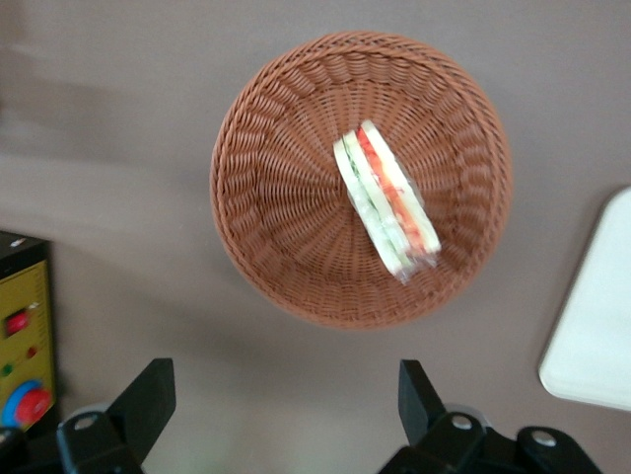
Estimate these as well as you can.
Where in the image can you see the basket? Answer in JSON. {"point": [266, 207]}
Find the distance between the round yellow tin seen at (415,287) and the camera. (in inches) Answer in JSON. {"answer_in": null}
Judging from the image, how far is point (16,178) from point (72,64)? (in inches) Answer in JSON. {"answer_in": 6.3}
What distance is point (28,356) from the camera at? (in inches) Answer in JSON. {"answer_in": 19.0}
